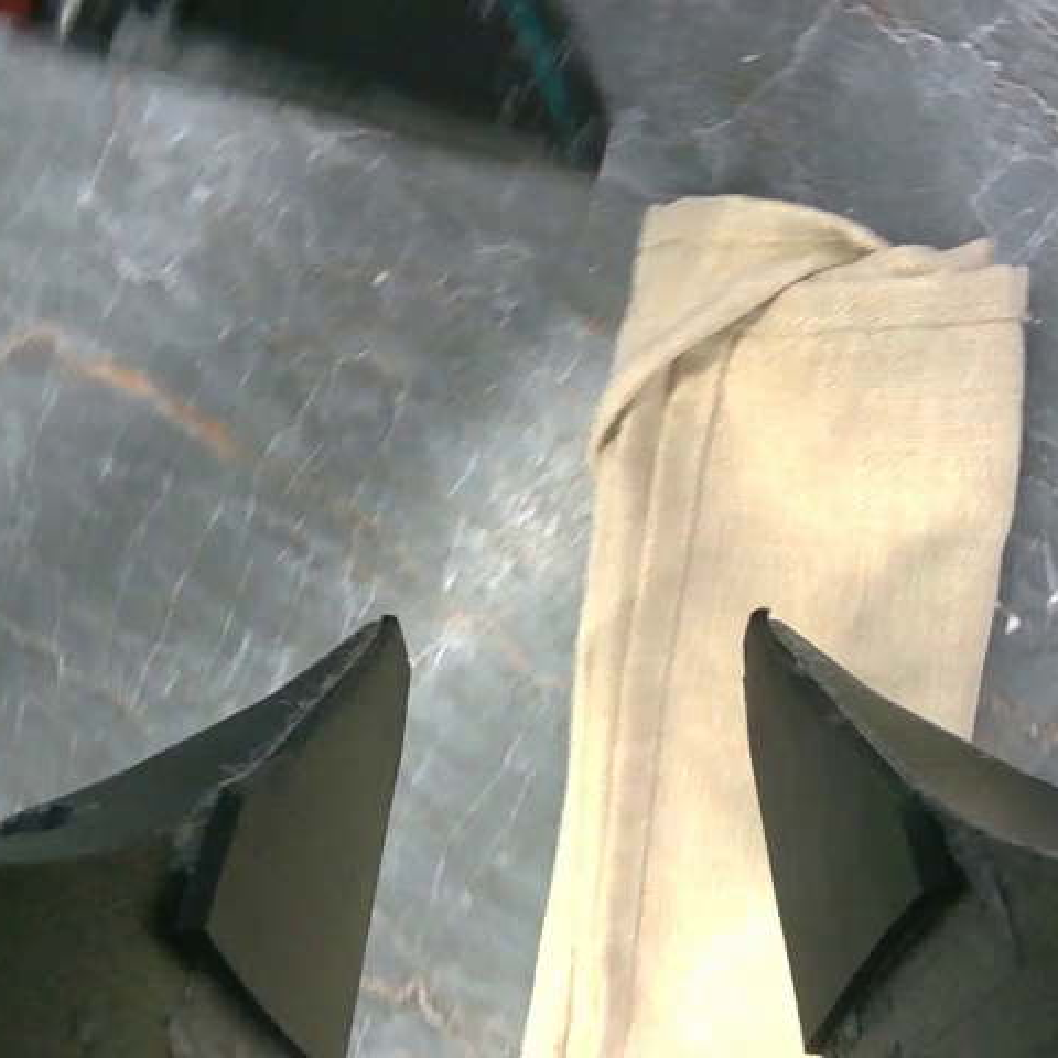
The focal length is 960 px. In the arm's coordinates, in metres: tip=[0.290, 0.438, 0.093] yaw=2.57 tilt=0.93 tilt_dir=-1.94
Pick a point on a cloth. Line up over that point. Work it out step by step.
Cloth: at (805, 441)
Where the gripper would land: (658, 610)
Gap right in the picture ≈ 0.033 m
Gap up in the picture ≈ 0.037 m
Picture right, in the arm's axes = (cos(yaw), sin(yaw)) = (cos(2.57), sin(2.57)) = (-0.841, 0.541)
Picture up, in the arm's axes = (-sin(yaw), cos(yaw)) = (-0.541, -0.841)
Move = gap right * picture right + gap up * picture up = 0.033 * (-0.841, 0.541) + 0.037 * (-0.541, -0.841) = (-0.048, -0.013) m
Goal = tip + move = (0.290, 0.438) + (-0.048, -0.013) = (0.242, 0.425) m
Length of the move = sqrt((-0.048)^2 + (-0.013)^2) = 0.050 m
Lined up before the move (within 0.02 m)? 0.050 >= 0.02, so no
